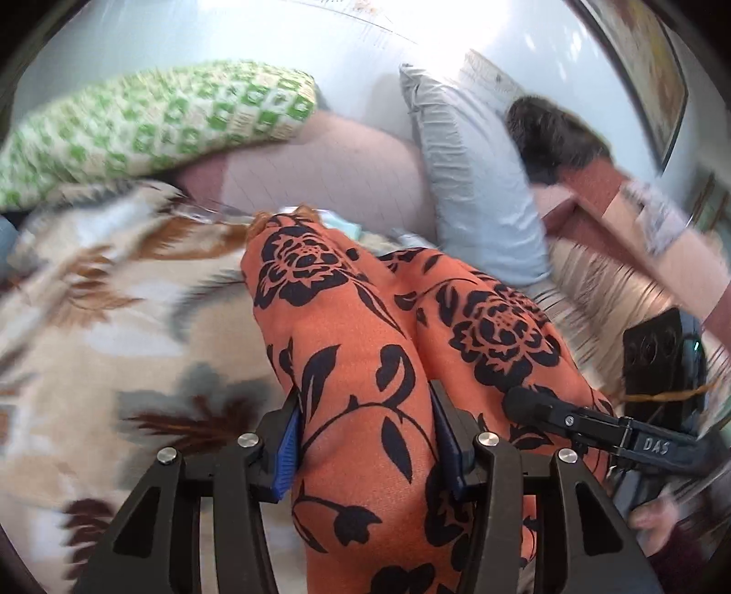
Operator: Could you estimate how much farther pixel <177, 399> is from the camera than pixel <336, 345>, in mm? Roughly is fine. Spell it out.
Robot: ninety-three millimetres
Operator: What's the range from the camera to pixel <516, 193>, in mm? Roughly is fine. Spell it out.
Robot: five hundred seventy-four millimetres
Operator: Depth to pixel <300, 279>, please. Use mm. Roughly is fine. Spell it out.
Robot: one hundred twenty-three millimetres
